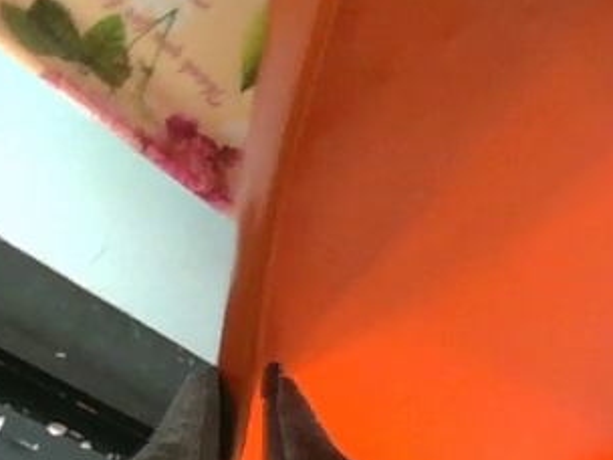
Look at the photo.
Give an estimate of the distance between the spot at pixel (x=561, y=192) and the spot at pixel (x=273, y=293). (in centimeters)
about 6.3 cm

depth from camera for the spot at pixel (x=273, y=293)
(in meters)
about 0.145 m

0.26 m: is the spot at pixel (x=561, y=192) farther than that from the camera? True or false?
false

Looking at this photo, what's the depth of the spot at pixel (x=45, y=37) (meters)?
about 0.210 m

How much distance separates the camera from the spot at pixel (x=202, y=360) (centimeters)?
about 27.2 cm

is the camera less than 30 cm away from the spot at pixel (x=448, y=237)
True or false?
true

